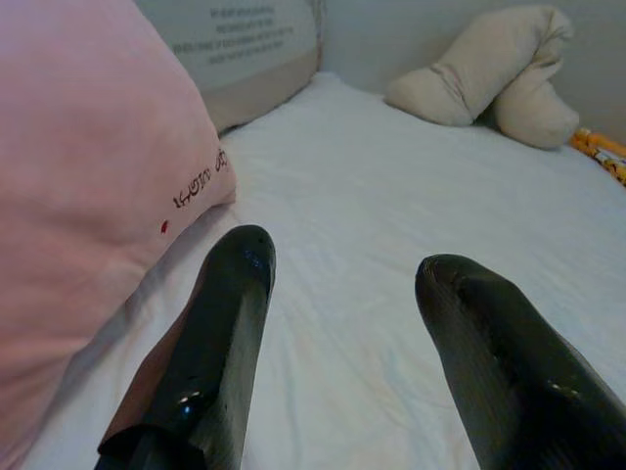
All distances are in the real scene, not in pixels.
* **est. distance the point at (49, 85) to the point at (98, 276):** 4.3 inches.
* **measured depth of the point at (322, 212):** 18.1 inches.
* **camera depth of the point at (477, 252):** 18.8 inches.
